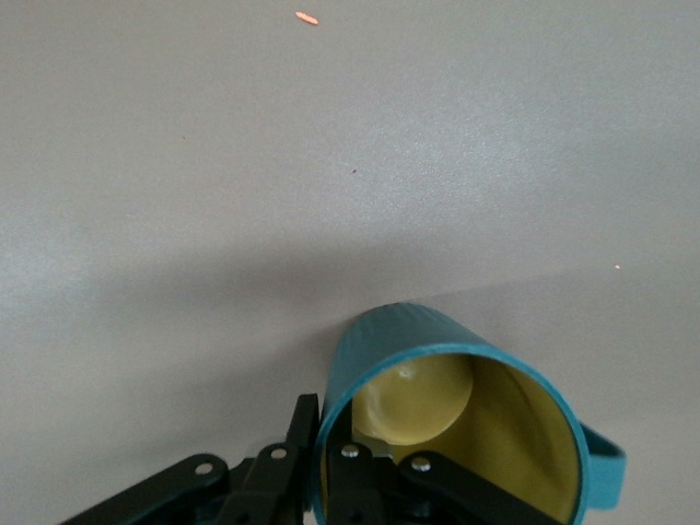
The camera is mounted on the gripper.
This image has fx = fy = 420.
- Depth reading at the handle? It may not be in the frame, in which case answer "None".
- around 147 millimetres
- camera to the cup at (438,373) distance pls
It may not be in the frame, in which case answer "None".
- around 212 millimetres
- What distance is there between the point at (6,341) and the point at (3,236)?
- around 56 millimetres
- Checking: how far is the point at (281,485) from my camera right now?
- around 103 millimetres
